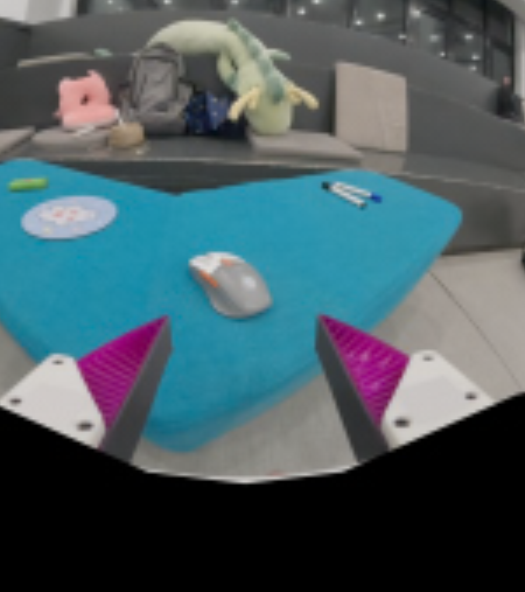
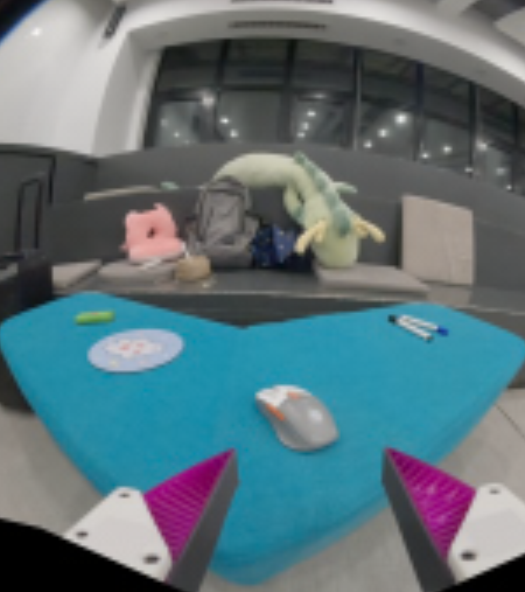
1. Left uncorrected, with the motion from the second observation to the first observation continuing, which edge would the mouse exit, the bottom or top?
Top
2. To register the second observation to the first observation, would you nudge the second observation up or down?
Up
